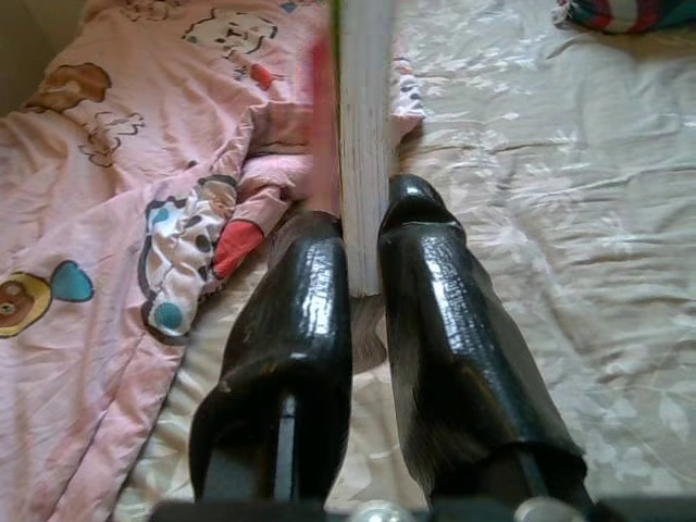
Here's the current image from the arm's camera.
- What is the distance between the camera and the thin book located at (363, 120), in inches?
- 2.9 in.
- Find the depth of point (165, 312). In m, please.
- 0.432 m.
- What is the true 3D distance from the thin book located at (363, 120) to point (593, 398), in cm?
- 41.0 cm.
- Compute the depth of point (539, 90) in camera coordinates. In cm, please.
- 71.0 cm.
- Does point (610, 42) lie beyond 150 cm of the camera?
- Nope.
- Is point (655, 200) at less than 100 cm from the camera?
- Yep.
